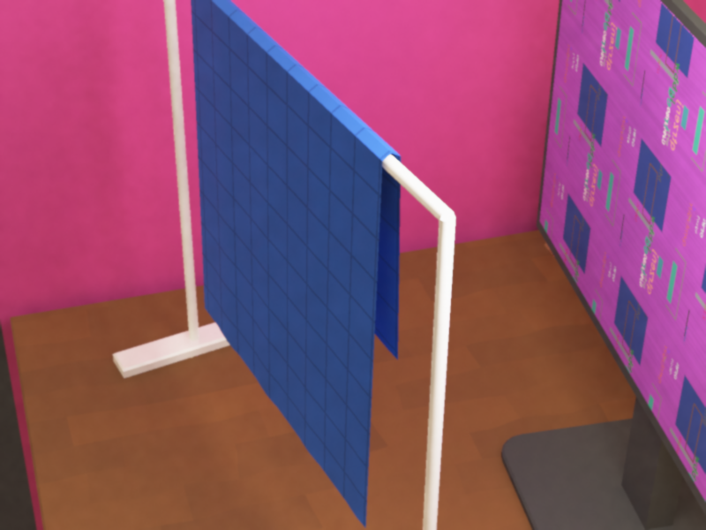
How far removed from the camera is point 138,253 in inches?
56.60

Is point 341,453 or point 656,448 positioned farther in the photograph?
point 656,448

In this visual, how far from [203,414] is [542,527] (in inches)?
13.26

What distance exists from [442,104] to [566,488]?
1.462 feet

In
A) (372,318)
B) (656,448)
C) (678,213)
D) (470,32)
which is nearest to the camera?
(372,318)

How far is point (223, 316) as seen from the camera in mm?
1219

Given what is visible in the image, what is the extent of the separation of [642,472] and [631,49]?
35.6 centimetres

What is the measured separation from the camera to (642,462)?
1153 millimetres

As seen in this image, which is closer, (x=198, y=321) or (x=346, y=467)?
(x=346, y=467)

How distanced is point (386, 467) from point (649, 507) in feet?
0.77

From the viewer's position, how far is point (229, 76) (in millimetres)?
1060

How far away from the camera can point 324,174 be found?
945mm

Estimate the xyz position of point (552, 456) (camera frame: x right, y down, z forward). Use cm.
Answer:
(17.9, 17.1, 123.7)

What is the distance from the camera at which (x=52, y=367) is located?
134.8cm

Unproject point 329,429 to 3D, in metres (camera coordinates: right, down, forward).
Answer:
(-0.018, 0.126, 1.058)

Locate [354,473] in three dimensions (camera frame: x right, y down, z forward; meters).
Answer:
(0.001, 0.157, 1.034)

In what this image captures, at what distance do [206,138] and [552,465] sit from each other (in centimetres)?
42.0

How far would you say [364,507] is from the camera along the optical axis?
1.03m

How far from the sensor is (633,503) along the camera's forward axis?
1185 mm

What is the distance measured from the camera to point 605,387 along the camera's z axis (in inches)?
52.40

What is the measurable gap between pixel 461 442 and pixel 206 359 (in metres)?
0.27

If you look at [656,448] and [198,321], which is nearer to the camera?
[656,448]

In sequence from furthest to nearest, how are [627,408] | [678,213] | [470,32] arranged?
[470,32]
[627,408]
[678,213]
